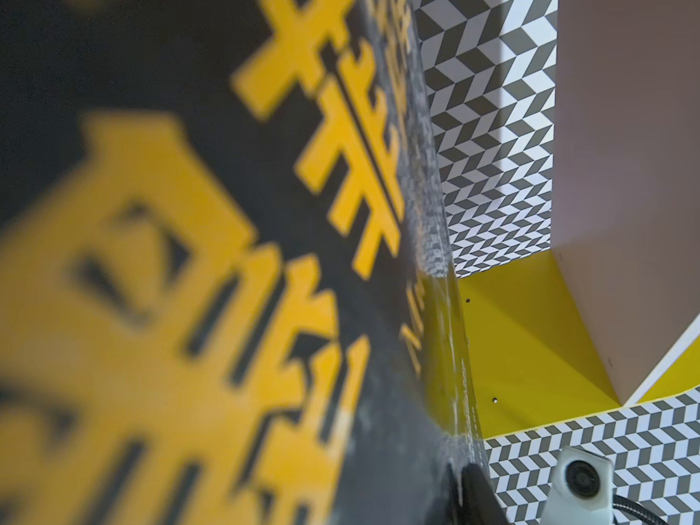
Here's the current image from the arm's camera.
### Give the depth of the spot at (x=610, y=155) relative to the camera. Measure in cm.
22.2 centimeters

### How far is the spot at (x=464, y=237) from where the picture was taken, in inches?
21.6 inches

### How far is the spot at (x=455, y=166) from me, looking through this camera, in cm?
42.1 centimeters

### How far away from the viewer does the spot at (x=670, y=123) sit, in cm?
16.1 centimeters

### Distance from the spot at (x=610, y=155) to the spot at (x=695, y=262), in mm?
87 millimeters

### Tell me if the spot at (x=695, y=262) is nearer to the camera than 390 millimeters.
yes

